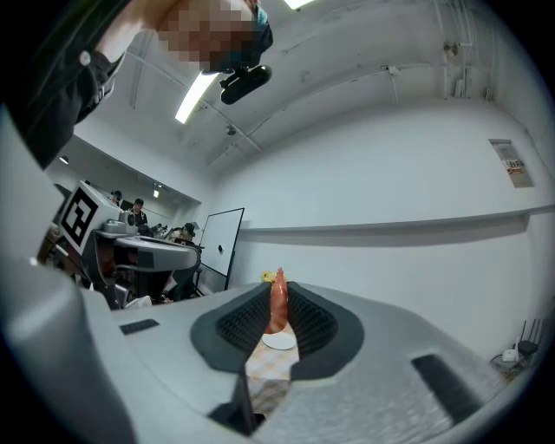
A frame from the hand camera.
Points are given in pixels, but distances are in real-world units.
pixel (295,119) ↔ pixel (203,240) distance: 2.56m
viewer distance to the shrimp at pixel (278,306): 0.10m
measured distance the shrimp at pixel (278,306) to pixel (225,169): 3.71m
